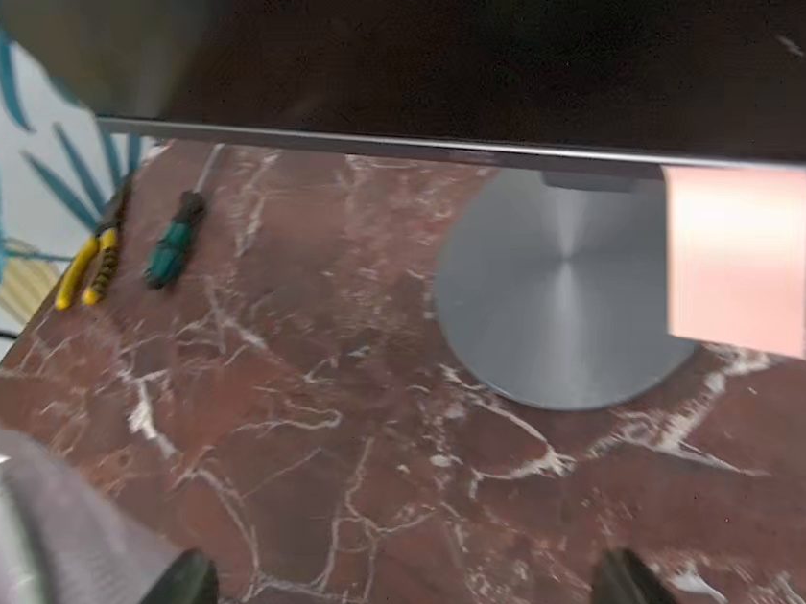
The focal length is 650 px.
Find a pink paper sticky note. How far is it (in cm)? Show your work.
Location: (740, 216)
Opposite edges: (735, 344), (740, 168)
Size in pixels = √((740 − 735)² + (344 − 168)²) = 176 px
Physical size ≈ 7.1 cm
Distance from the camera = focal length × physical size ÷ size in pixels = 650 × 7.1 ÷ 176 = 26.2 cm
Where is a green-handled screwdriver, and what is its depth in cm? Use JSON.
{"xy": [177, 240], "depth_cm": 63.0}
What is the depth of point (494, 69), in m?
0.262
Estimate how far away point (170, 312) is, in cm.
60.9
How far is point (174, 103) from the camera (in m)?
0.402
